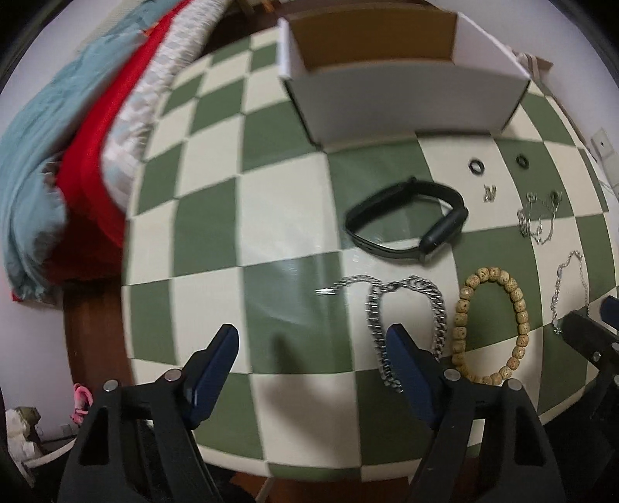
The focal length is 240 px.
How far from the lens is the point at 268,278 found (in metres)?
0.161

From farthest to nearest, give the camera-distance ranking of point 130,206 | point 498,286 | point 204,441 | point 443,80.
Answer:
point 130,206
point 204,441
point 498,286
point 443,80

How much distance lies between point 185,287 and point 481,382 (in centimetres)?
23.5

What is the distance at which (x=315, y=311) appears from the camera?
0.150 metres

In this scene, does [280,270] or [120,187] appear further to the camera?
[120,187]

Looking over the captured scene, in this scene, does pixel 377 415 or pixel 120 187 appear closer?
pixel 377 415

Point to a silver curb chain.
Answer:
(437,306)

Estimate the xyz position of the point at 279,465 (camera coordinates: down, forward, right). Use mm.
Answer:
(159, 134, -25)

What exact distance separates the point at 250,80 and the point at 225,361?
11.09 inches

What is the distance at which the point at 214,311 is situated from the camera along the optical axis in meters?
0.168

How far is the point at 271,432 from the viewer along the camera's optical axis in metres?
0.141

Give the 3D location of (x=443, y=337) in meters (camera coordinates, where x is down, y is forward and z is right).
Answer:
(0.047, 0.127, 0.082)

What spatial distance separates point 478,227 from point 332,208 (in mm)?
104

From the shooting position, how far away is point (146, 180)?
0.725 ft

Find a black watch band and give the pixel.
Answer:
(406, 224)

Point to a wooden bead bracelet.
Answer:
(520,313)

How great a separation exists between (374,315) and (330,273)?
0.039 metres

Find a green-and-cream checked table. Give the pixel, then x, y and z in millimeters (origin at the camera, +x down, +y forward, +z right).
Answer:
(217,217), at (-37, 181, -77)

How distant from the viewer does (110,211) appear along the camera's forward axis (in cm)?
28.2

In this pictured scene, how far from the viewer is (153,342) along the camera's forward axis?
0.587ft

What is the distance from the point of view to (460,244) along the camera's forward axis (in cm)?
13.4
